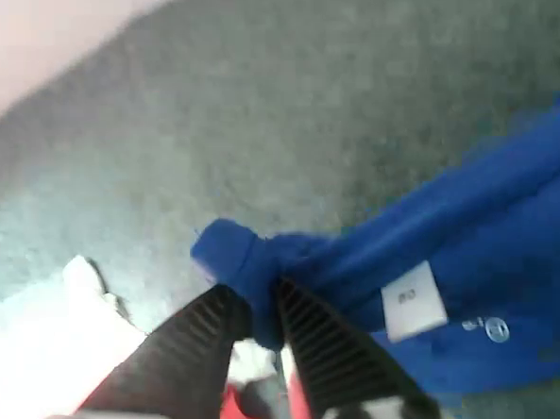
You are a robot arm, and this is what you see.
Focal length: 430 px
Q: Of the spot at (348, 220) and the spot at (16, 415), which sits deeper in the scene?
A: the spot at (16, 415)
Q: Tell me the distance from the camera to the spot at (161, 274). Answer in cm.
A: 36.0 cm
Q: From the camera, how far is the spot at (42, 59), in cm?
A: 44.5 cm
